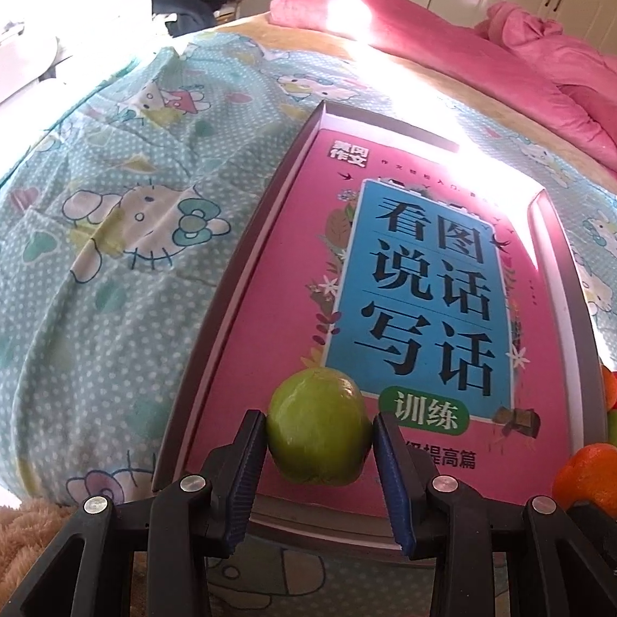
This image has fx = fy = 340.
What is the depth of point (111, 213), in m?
0.179
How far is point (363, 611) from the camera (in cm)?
12.1
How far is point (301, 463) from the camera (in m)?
0.108
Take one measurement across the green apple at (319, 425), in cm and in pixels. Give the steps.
Actual size ≈ 4.3 cm
Edge pixels: (314, 484), (324, 367)
Size in the image = √((324 − 314)² + (484 − 367)²) = 117 px
